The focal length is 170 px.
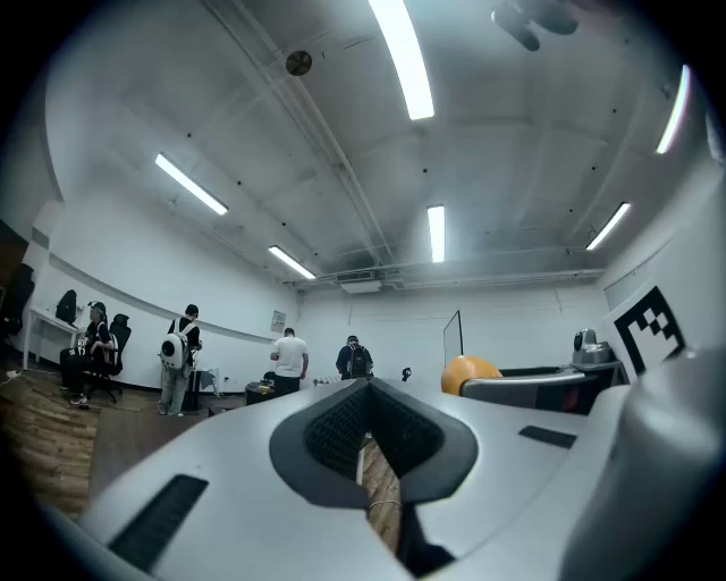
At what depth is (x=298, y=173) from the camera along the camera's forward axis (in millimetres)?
2250

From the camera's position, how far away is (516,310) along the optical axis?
3.392 meters

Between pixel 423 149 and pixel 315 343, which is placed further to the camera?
pixel 315 343

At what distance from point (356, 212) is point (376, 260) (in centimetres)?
141.6

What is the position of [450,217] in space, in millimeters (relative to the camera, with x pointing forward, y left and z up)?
(3091, -1698, 1477)

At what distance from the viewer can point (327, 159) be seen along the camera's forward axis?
2.037m

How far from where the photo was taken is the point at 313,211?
9.862ft

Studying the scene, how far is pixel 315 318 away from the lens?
5.212 metres

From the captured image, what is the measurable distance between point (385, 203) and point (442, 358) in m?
3.588

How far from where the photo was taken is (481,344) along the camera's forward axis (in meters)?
3.487

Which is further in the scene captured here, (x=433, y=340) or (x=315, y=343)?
(x=315, y=343)

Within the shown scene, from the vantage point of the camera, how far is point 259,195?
8.391 feet

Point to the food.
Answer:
[467, 371]

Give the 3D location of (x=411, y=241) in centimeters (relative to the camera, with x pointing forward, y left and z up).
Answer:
(385.2, -104.9, 116.1)

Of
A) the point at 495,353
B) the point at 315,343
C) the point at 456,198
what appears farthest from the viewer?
the point at 315,343

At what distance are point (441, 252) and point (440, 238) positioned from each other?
383 mm

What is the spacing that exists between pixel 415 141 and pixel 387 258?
2.807 meters

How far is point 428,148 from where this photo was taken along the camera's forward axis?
1.942 m
